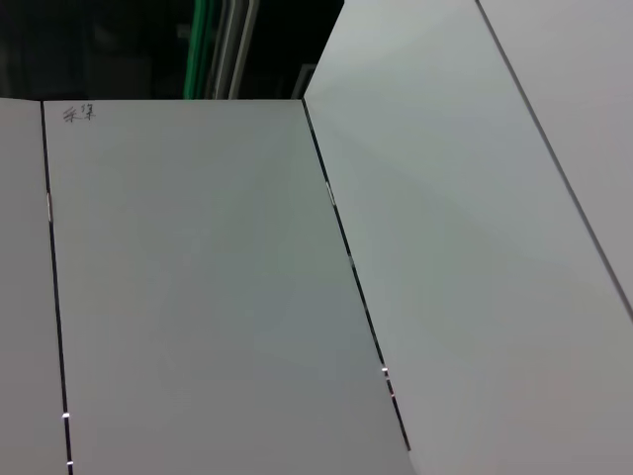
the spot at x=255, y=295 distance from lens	79.8 cm
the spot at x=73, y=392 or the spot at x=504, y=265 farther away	the spot at x=73, y=392
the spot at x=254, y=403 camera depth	73.4 cm
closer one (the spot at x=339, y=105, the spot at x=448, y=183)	the spot at x=448, y=183
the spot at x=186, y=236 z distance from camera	81.9 cm
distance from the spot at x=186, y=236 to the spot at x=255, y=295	12.7 cm
